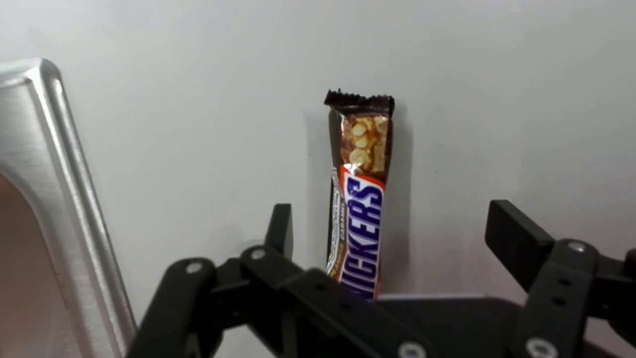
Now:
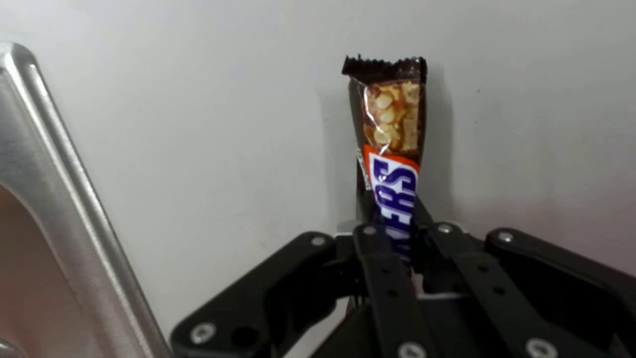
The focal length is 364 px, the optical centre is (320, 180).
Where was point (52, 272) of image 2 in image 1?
[44, 265]
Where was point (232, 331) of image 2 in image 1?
on the gripper
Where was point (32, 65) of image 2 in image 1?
[56, 80]
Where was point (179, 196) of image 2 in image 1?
[172, 205]
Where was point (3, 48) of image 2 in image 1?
[31, 62]
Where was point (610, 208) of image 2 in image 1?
hidden
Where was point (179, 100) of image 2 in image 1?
[182, 122]
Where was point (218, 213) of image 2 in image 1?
[205, 224]
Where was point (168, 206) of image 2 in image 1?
[161, 213]
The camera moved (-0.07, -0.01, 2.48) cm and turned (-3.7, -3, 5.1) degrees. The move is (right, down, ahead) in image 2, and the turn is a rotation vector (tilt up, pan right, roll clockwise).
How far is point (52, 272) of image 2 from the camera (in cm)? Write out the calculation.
Same point in image 1: (44, 265)
Lens distortion: small
Corrected for the turn = (44, 265) rotated by (3.7, 3, -5.1) degrees = (84, 260)
Disparity in x = 84 − 52 = 32 px
Pixels from centre = 84 − 320 = -236 px
Depth = (focal length × move right − pixels from centre × move ahead) ÷ disparity = (364 × (-0.07) − (-236) × 2.48) ÷ 32 = (-25.48 − (-585.28)) ÷ 32 = 559.8 ÷ 32 = 17.5 cm
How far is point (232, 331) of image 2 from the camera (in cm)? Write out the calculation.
Same point in image 1: it moves with the camera, so can't triangulate
Depth ≈ 8.5 cm
